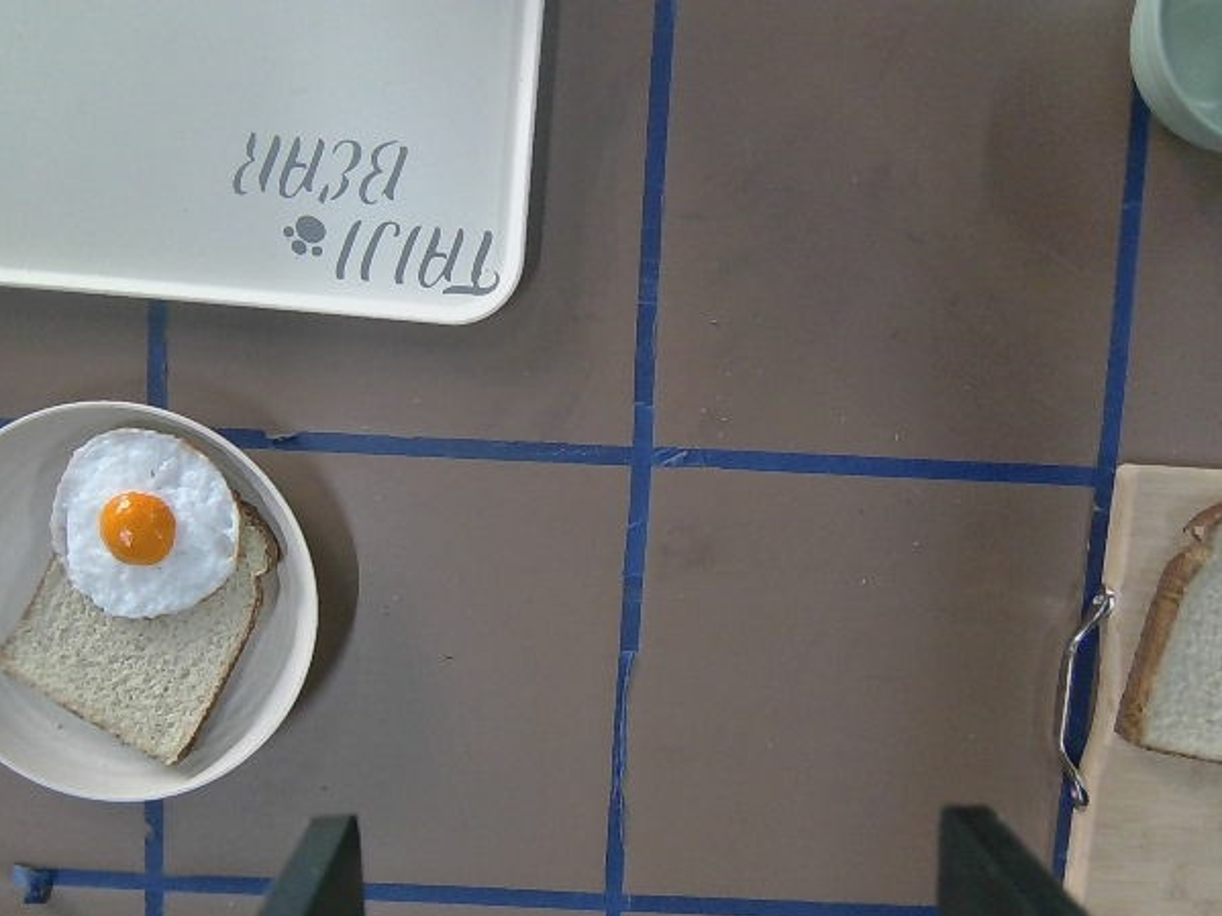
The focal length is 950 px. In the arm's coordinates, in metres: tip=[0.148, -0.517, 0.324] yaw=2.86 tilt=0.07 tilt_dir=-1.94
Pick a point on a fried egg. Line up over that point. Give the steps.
Fried egg: pixel (145, 511)
Spot straight below the gripper: (596, 576)
Error right in the picture ≈ -0.213 m
Error up in the picture ≈ 0.041 m
Picture right, in the arm's axes = (cos(yaw), sin(yaw)) = (cos(2.86), sin(2.86)) = (-0.961, 0.278)
Picture up, in the arm's axes = (-sin(yaw), cos(yaw)) = (-0.278, -0.961)
Move = error right × picture right + error up × picture up = -0.213 × (-0.961, 0.278) + 0.041 × (-0.278, -0.961) = (0.193, -0.099) m
Goal = tip + move = (0.148, -0.517) + (0.193, -0.099) = (0.341, -0.616) m
Distance to move = √(0.193² + (-0.099)²) = 0.217 m
Lined up before the move (within 0.02 m)? 0.217 ≥ 0.02, so no
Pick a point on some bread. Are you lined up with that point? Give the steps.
Bread: pixel (141, 678)
Spot straight below the gripper: (596, 576)
Error right in the picture ≈ -0.226 m
Error up in the picture ≈ -0.043 m
Picture right, in the arm's axes = (cos(yaw), sin(yaw)) = (cos(2.86), sin(2.86)) = (-0.961, 0.278)
Picture up, in the arm's axes = (-sin(yaw), cos(yaw)) = (-0.278, -0.961)
Move = error right × picture right + error up × picture up = -0.226 × (-0.961, 0.278) + (-0.043) × (-0.278, -0.961) = (0.229, -0.022) m
Goal = tip + move = (0.148, -0.517) + (0.229, -0.022) = (0.377, -0.539) m
Distance to move = √(0.229² + (-0.022)²) = 0.230 m
Lined up (within 0.02 m)? 0.230 ≥ 0.02, so no
